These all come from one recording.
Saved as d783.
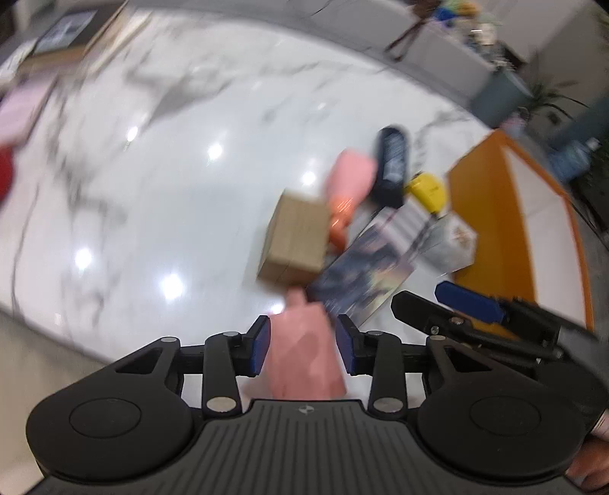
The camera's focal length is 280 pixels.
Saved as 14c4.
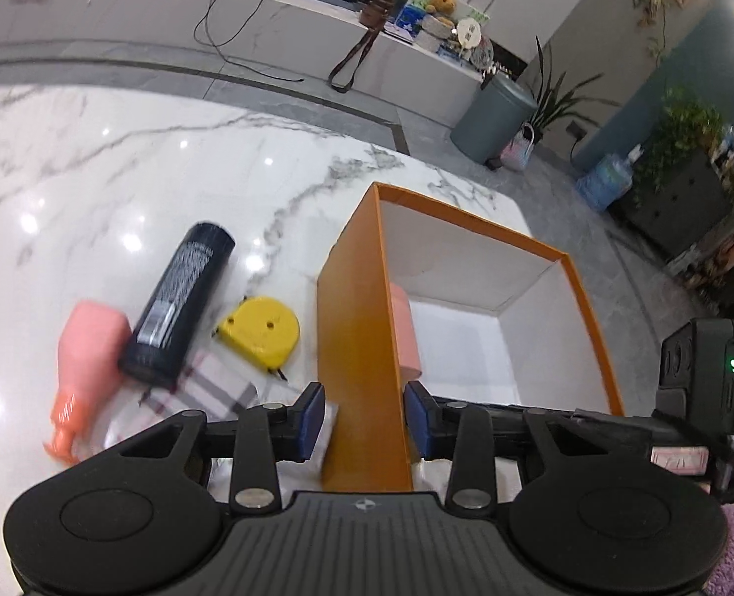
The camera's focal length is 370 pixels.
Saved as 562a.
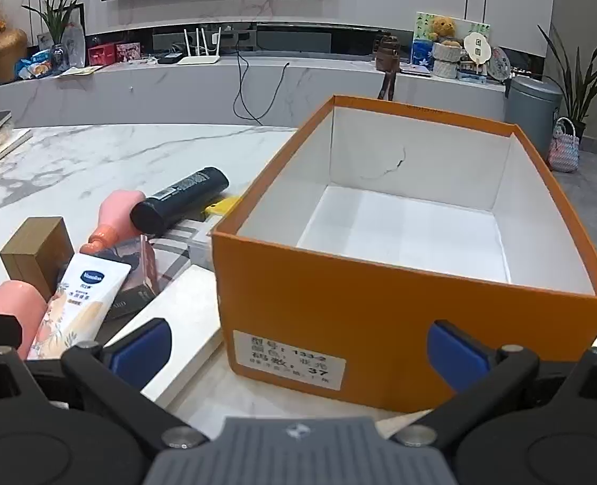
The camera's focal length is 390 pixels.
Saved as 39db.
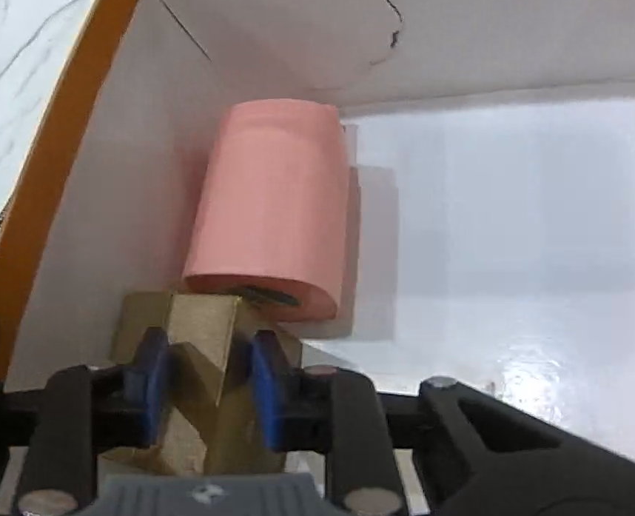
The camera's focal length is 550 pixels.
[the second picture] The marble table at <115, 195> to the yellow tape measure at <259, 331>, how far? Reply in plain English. Around 8 in, point to point.
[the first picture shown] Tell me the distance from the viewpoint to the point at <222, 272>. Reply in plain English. Maybe 9 in.
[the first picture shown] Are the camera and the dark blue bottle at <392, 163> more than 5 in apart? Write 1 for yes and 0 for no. 1
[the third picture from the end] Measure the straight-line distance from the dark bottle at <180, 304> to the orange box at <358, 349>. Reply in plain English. About 5 in.
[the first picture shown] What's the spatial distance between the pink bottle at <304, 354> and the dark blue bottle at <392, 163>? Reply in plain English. I'd say 9 in.
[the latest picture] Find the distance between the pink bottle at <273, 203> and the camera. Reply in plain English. Estimated at 7 in.
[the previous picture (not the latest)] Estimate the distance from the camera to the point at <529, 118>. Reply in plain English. I'd estimate 56 in.
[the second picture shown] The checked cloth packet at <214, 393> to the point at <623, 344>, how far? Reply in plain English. Estimated: 68 in.
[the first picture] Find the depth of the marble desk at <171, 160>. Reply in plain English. Estimated at 10 in.
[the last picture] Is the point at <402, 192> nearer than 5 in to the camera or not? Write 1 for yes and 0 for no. 0
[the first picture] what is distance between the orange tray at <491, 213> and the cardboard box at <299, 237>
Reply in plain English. About 9 in, straight-line.
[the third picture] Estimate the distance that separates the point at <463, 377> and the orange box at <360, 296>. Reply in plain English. Looks like 3 in.
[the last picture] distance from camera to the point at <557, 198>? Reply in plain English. Looks like 8 in.
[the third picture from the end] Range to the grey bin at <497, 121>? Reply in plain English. It's about 56 in away.
